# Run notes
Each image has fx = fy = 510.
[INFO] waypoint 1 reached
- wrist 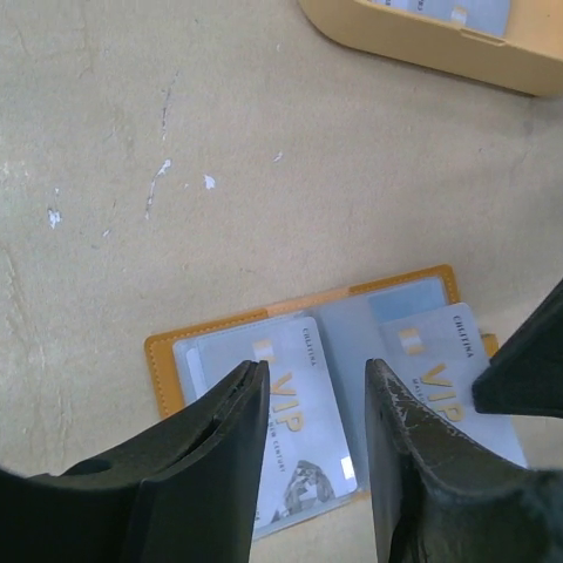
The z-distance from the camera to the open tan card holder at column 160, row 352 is 23 centimetres.
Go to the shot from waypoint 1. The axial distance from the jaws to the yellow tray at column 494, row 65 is 18 centimetres.
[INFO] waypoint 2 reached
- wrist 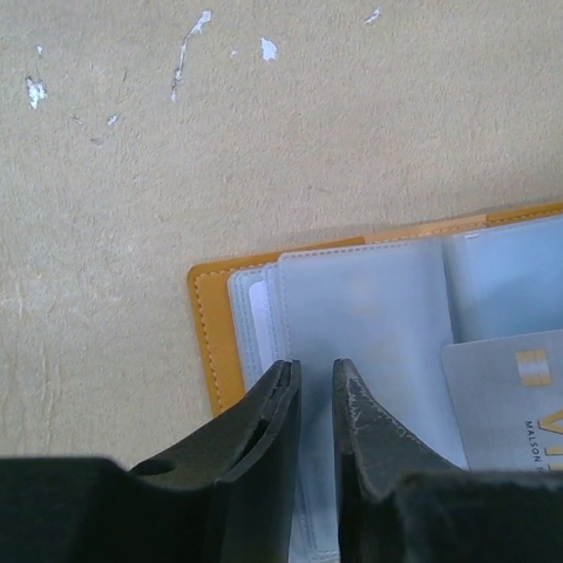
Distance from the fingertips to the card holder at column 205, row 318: 4 centimetres.
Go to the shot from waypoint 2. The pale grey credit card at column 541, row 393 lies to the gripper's right.
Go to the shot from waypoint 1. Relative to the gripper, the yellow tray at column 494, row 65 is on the right.
